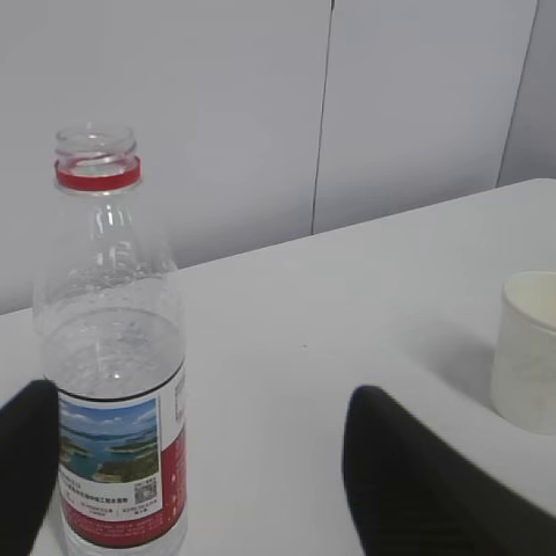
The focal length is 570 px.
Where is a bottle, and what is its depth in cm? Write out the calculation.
Position in the image: (109, 382)
Endpoints: (39, 350), (183, 333)
Size in the image = sqrt((183 - 39)**2 + (350 - 333)**2) = 145 px
Real size ~ 6.0 cm
Distance = focal length * real size / size in the image = 570 * 6.0 / 145 = 23.6 cm
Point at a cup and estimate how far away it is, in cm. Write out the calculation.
Position in the image: (532, 352)
Endpoints: (528, 271), (528, 431)
Size in the image = 431 - 271 = 160 px
Real size ~ 10.7 cm
Distance = focal length * real size / size in the image = 570 * 10.7 / 160 = 38.1 cm
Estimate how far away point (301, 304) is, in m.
0.527
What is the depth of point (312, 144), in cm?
63.4
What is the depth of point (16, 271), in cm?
51.4
